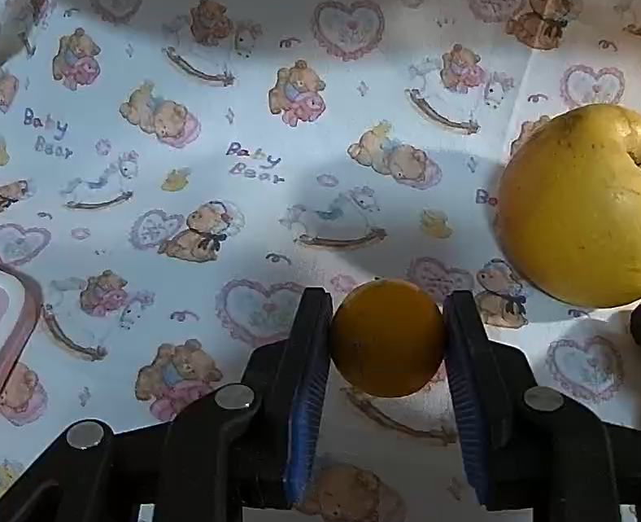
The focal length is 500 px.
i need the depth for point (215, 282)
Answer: 200 millimetres
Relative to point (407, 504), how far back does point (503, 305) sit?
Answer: 54 millimetres
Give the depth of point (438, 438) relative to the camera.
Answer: 161 millimetres
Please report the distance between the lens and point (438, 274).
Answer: 209 millimetres
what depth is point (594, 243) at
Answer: 161 millimetres
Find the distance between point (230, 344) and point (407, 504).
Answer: 84 millimetres
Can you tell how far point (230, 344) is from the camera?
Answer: 182 millimetres
